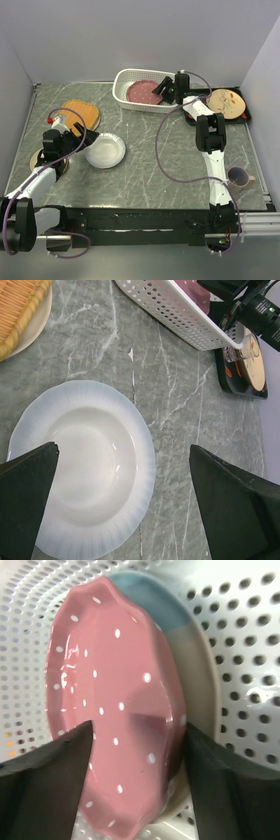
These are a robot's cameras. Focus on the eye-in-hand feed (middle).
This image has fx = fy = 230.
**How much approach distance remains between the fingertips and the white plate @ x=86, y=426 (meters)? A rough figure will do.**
About 0.08 meters.

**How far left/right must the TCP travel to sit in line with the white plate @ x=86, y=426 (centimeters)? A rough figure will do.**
5 centimeters left.

